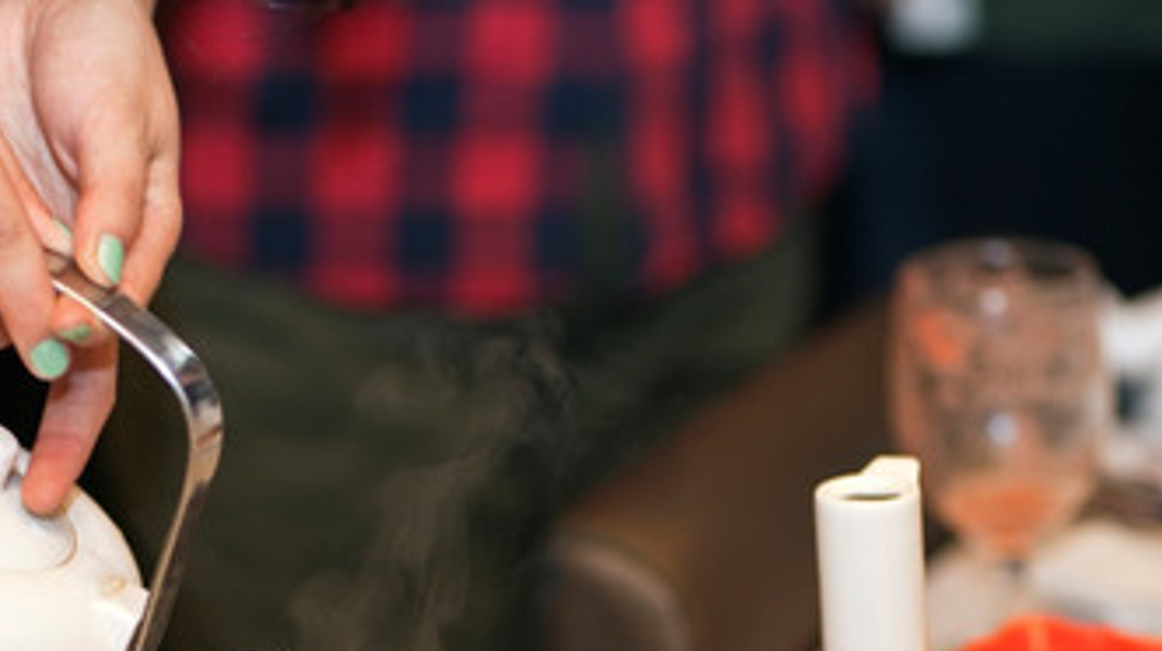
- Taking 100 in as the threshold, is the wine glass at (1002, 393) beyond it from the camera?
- no
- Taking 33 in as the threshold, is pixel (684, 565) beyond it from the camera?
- yes
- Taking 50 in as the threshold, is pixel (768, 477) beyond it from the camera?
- yes
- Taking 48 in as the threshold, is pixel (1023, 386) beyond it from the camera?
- yes
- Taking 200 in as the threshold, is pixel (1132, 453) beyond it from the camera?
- no
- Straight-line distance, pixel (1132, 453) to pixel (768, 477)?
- 0.17 m
